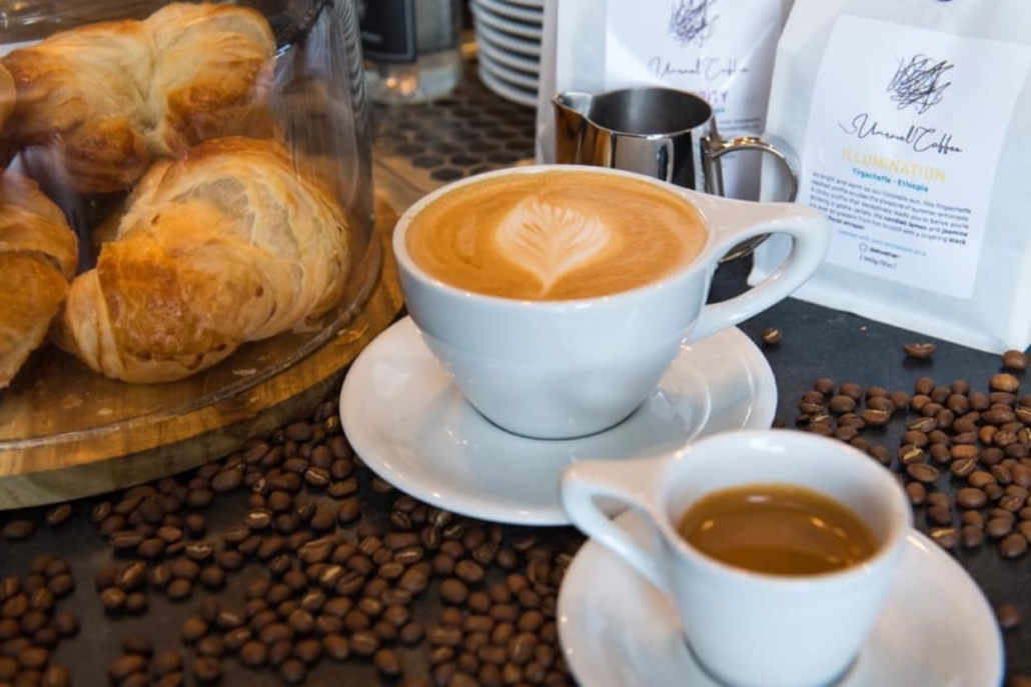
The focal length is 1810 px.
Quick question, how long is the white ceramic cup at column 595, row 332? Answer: 13.4 cm
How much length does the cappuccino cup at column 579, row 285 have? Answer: 14.5 cm
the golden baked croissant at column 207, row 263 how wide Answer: 7.3 cm
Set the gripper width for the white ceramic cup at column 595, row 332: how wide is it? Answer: 8.8 cm
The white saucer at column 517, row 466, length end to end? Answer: 15.2 cm
